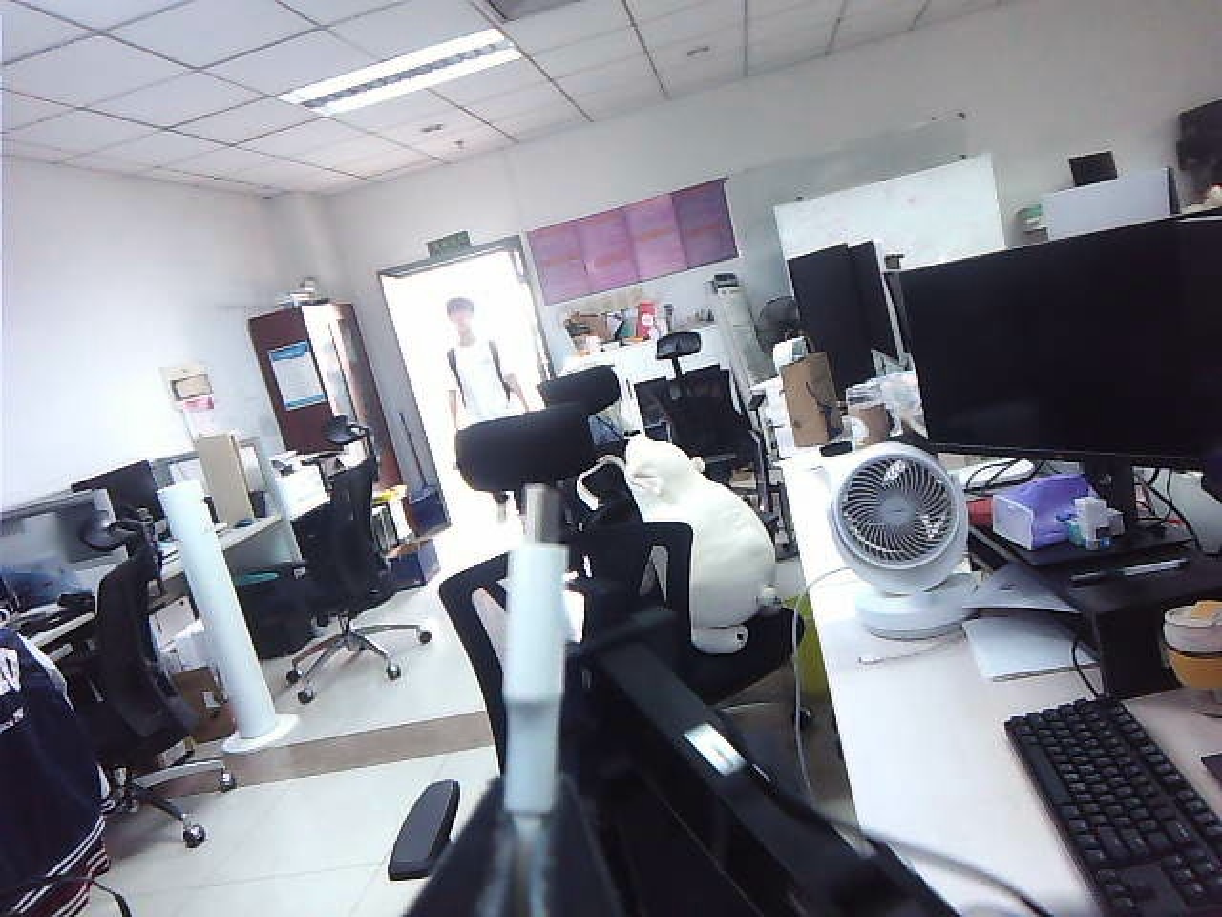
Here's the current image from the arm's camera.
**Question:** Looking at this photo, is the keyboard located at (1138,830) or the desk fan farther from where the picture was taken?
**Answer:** Of the keyboard located at (1138,830) and the desk fan, the one sitting further away is the desk fan.

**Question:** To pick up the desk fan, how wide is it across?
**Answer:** In reality, the desk fan is 0.208 meters wide.

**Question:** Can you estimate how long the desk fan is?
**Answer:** The length of the desk fan is about 0.324 meters.

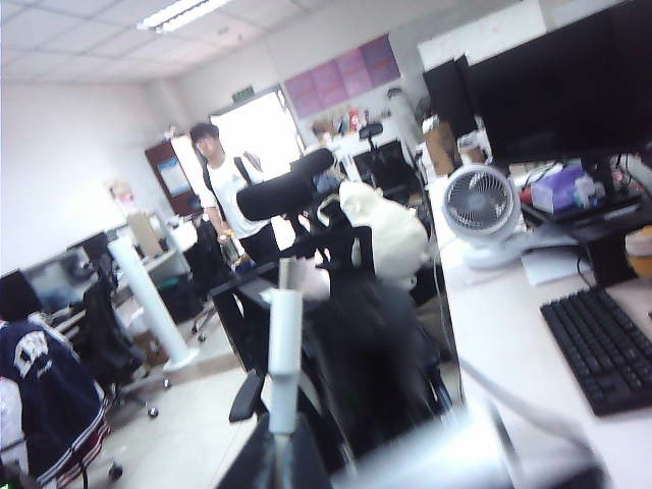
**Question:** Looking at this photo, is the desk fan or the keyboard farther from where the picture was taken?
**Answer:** Of the desk fan and the keyboard, the one sitting further away is the desk fan.

